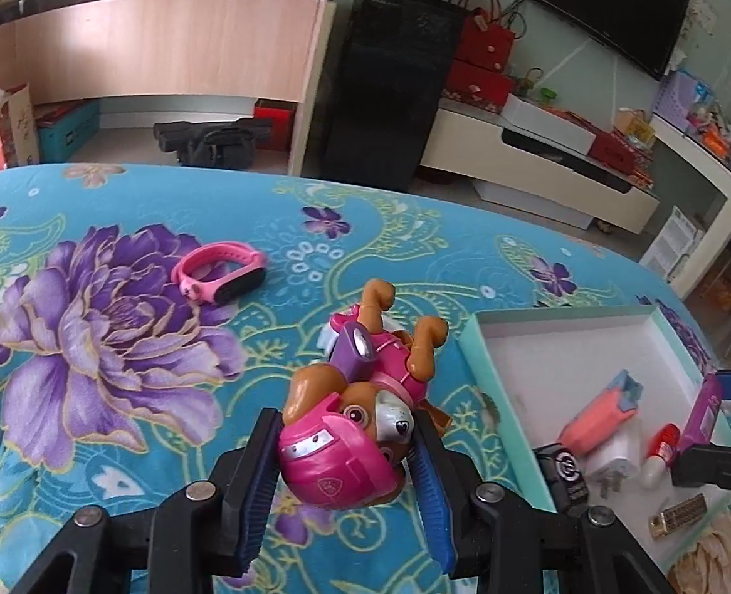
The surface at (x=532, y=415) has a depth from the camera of 25 cm.
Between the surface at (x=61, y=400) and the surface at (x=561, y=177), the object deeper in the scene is the surface at (x=561, y=177).
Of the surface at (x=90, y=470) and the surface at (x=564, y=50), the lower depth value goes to the surface at (x=90, y=470).
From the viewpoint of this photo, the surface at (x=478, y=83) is 125 cm away.
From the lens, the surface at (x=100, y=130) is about 126 cm away.
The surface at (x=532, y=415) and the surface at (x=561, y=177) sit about 143 cm from each other.
